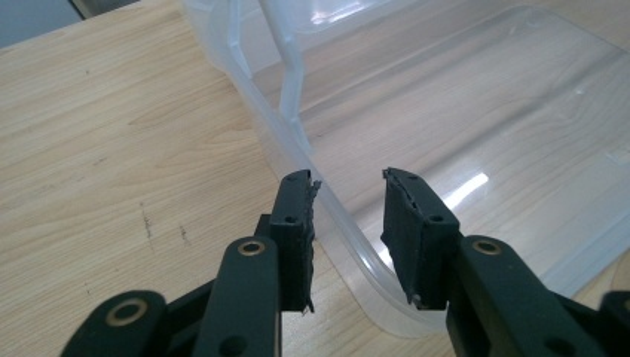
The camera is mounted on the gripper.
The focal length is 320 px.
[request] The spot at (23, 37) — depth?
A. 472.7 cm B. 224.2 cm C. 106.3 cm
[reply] C
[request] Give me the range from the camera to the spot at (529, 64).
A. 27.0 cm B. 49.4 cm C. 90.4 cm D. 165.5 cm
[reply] A
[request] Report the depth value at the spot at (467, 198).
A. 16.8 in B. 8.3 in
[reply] B
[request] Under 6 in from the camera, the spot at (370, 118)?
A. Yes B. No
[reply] B
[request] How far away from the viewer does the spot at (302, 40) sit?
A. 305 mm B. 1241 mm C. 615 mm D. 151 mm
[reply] A
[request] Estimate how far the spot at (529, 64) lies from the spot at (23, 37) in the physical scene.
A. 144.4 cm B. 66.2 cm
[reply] A
